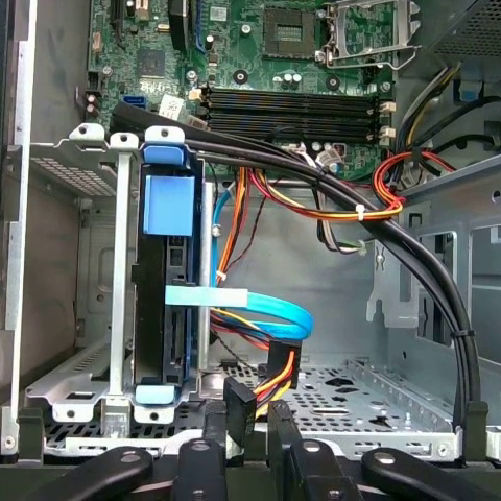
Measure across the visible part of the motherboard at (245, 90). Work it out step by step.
Physical size ≈ 24.2 cm
Endpoints: (87, 90), (392, 90)
Size in pixels = 392 − 87 = 305 px
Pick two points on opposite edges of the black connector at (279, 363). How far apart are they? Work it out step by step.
Physical size ≈ 1.6 cm
Endpoints: (268, 362), (299, 365)
Size in pixels = √((299 − 268)² + (365 − 362)²) = 31 px
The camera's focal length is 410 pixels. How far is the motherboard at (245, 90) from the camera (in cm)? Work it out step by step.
Distance from the camera = focal length × physical size / size in pixels = 410 × 24.2 / 305 = 32.5 cm
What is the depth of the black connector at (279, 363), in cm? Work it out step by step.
Distance from the camera = focal length × physical size / size in pixels = 410 × 1.6 / 31 = 21.2 cm
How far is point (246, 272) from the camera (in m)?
0.34
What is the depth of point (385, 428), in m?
0.21
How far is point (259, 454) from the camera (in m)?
0.17
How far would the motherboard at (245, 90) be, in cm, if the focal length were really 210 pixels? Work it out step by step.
Distance from the camera = focal length × physical size / size in pixels = 210 × 24.2 / 305 = 16.7 cm
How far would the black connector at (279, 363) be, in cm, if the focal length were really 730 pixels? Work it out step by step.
Distance from the camera = focal length × physical size / size in pixels = 730 × 1.6 / 31 = 37.7 cm
